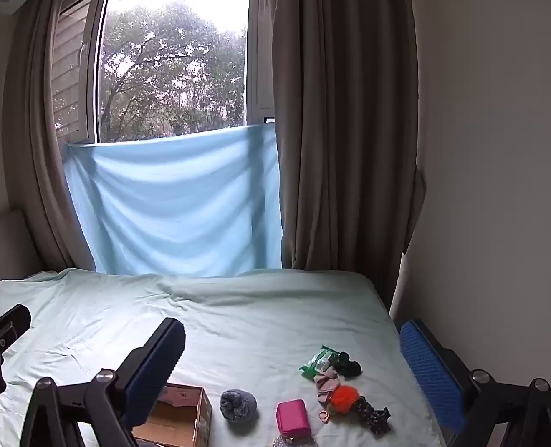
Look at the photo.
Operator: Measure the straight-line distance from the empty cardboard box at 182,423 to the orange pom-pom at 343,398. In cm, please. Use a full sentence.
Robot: The distance separating the empty cardboard box at 182,423 and the orange pom-pom at 343,398 is roughly 39 cm.
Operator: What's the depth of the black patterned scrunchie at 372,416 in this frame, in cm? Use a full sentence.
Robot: Seen from the camera, the black patterned scrunchie at 372,416 lies at a depth of 41 cm.
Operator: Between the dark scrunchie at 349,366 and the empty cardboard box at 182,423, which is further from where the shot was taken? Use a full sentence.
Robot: Between the empty cardboard box at 182,423 and the dark scrunchie at 349,366, the greater distance from the camera belongs to the dark scrunchie.
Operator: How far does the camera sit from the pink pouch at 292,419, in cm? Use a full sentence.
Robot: The camera's distance to the pink pouch at 292,419 comes out to 43 cm.
